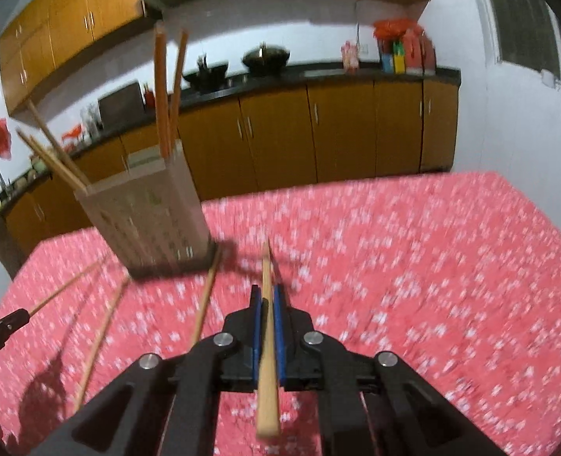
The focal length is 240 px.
### Judging by depth only, is the spot at pixel (232, 370) nearer to the viewer than the spot at pixel (224, 111)?
yes

### closest to cam between the spot at pixel (415, 70) and the spot at pixel (232, 322)?
spot at pixel (232, 322)

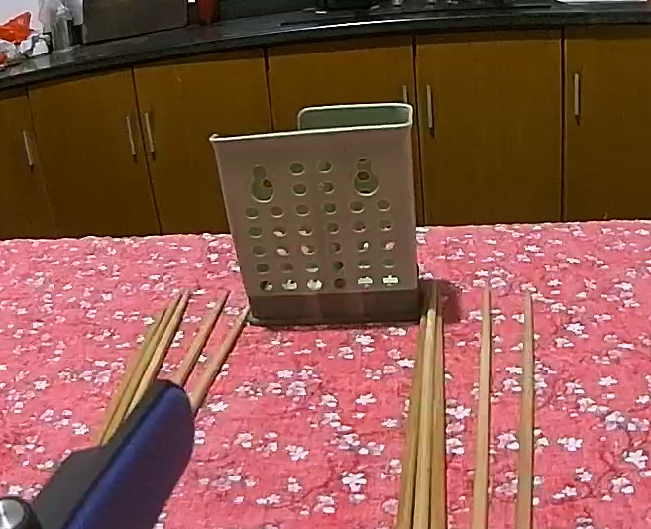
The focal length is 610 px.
### Judging by depth only, is the spot at pixel (175, 511) nearer to the viewer than the spot at pixel (52, 517)?
no

### closest to cam between the spot at pixel (220, 443) and the spot at pixel (289, 241)?
spot at pixel (220, 443)

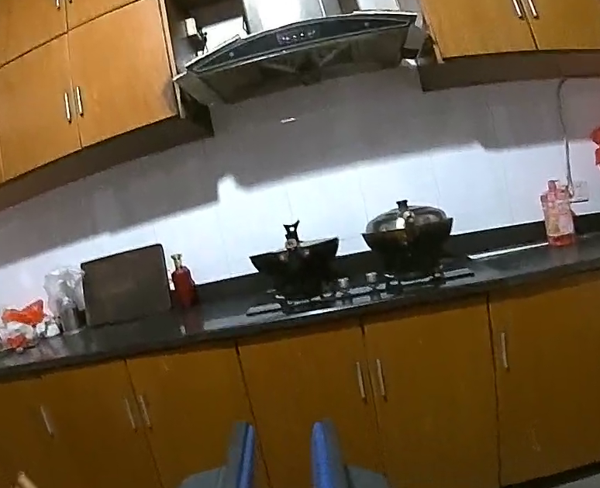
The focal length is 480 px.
### Judging by depth only, is the spot at pixel (177, 243) nearer to the viewer than the spot at pixel (227, 324)?
no

### closest to cam between the spot at pixel (70, 236) and the spot at pixel (284, 426)?
spot at pixel (284, 426)

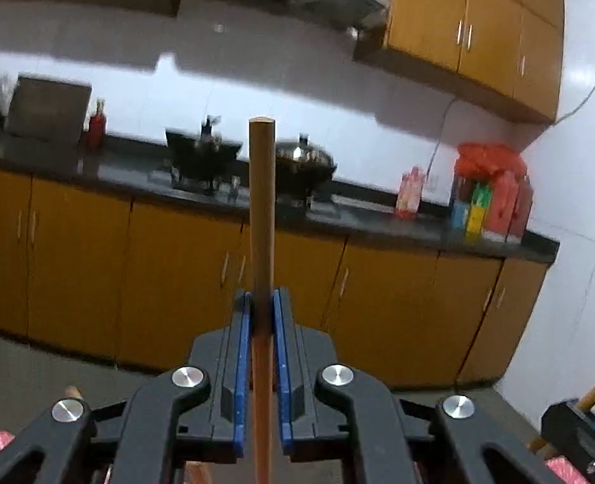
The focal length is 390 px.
### Judging by depth only, is the spot at pixel (212, 179) nearer to the viewer than the spot at pixel (341, 169)?
yes

### closest to cam between the spot at pixel (156, 183) and the spot at pixel (321, 344)?
spot at pixel (321, 344)

